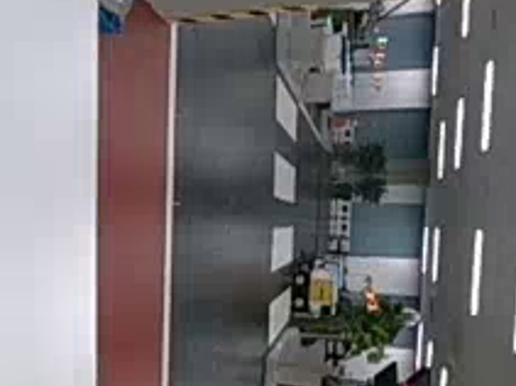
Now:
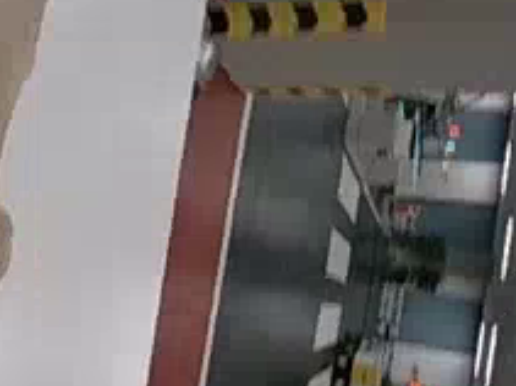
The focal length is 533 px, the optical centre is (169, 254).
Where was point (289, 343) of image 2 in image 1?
[246, 272]
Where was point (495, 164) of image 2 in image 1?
[424, 67]
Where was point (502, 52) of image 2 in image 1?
out of view
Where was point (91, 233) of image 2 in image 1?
[4, 193]
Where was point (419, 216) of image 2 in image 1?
[357, 128]
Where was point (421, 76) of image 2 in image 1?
out of view
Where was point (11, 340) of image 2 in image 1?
out of view
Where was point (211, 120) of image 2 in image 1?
[137, 57]
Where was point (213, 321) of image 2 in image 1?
[169, 260]
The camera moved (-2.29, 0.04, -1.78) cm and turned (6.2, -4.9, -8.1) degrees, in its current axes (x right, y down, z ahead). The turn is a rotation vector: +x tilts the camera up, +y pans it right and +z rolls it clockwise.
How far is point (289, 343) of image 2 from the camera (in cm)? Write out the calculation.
Match in image 1: (246, 272)
Lens distortion: small
Without the rotation = (246, 272) rotated by (-6.2, 4.9, 8.1) degrees = (287, 345)
Disparity in x = 287 - 289 = -2 px, too small to triangulate
Depth ≈ 511.1 cm
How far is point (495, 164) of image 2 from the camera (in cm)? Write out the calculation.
Match in image 1: (424, 67)
Lens distortion: small
Without the rotation = (424, 67) rotated by (-6.2, 4.9, 8.1) degrees = (495, 163)
Disparity in y = 163 - 164 = -1 px, too small to triangulate
Depth ≈ 1228.7 cm
